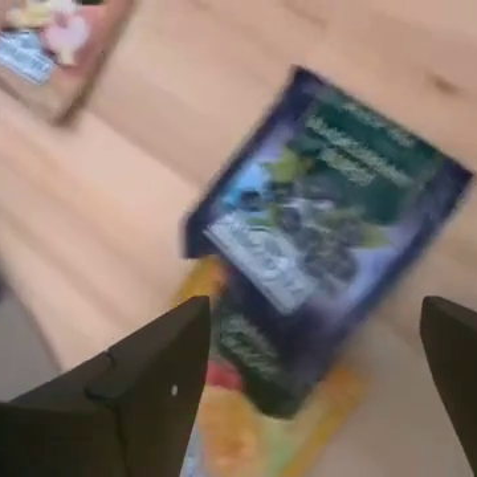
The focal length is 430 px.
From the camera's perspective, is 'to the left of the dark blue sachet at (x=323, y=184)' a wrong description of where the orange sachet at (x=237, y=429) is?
no
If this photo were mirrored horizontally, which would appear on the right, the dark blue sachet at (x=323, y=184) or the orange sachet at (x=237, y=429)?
the orange sachet
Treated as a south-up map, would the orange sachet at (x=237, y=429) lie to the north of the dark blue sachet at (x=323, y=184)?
yes
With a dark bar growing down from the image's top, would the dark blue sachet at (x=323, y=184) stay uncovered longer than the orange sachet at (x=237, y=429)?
no
